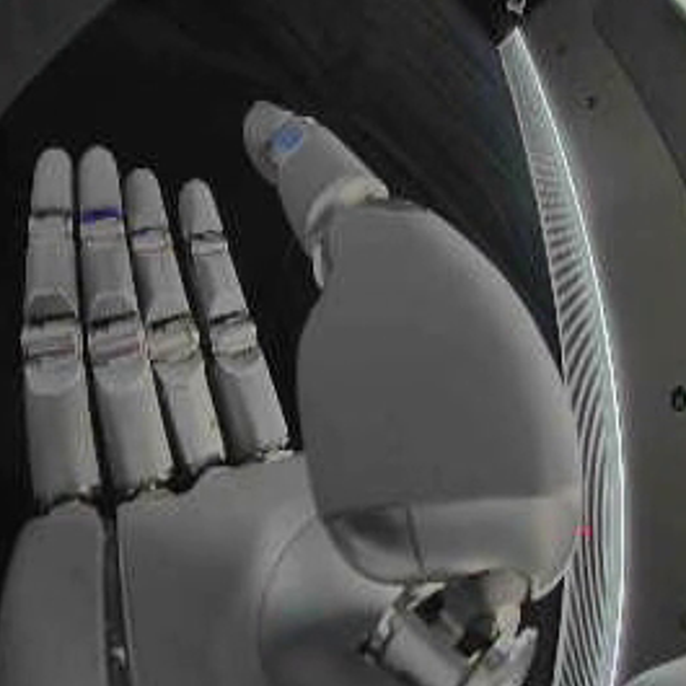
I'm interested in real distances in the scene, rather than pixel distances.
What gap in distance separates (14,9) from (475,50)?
7.571 feet

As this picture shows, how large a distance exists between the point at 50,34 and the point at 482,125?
1.684 m

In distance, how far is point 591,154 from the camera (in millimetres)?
1494

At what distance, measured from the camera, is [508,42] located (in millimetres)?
2165

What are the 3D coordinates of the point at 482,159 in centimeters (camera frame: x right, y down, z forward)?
(61.2, -59.6, 133.9)

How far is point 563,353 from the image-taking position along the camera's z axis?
1431mm

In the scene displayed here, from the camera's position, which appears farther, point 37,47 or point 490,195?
point 490,195

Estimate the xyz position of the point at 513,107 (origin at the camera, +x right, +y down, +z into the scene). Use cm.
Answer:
(115.8, -115.8, 191.5)

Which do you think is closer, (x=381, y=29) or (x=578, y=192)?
(x=381, y=29)

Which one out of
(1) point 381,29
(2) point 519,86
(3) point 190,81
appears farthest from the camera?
(2) point 519,86

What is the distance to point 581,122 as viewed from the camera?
156.0cm

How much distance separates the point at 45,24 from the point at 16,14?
4.4 centimetres

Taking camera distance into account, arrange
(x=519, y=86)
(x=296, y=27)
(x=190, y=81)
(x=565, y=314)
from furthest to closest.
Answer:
1. (x=519, y=86)
2. (x=565, y=314)
3. (x=296, y=27)
4. (x=190, y=81)

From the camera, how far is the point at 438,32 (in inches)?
57.57

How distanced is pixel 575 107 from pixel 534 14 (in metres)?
0.956

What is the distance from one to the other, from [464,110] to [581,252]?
796 mm

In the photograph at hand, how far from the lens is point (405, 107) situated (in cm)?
105.7

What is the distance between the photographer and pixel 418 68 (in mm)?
1193

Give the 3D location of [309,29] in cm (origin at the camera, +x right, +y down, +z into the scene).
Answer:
(-8.2, -74.2, 85.6)

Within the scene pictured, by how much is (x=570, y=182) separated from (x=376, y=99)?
129.7cm

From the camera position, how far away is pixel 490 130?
1.497 meters

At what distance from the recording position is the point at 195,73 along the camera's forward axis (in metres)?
0.599
